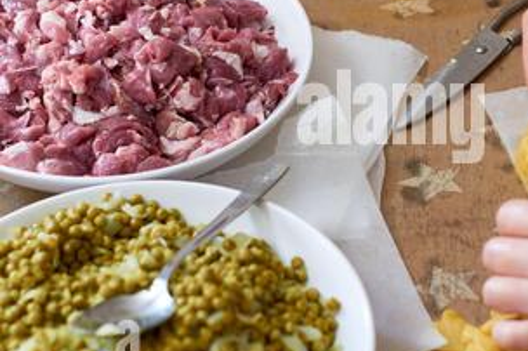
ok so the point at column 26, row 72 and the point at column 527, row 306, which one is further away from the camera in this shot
point at column 26, row 72
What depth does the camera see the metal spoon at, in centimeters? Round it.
100
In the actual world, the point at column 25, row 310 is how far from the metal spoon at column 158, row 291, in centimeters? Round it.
8
